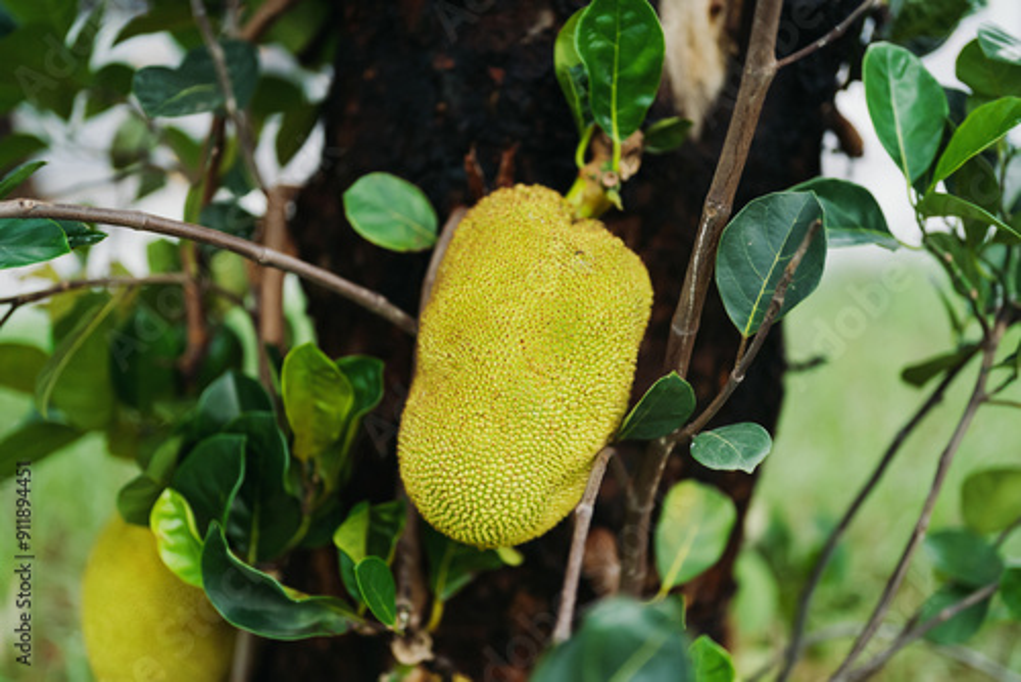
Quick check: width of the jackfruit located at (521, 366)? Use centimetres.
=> 17.0
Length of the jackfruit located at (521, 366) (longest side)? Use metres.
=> 0.277
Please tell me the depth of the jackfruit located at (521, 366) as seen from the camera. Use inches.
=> 35.2
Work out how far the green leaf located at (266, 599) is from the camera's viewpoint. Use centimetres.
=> 96.7
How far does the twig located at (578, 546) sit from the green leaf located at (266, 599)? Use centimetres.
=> 28.1
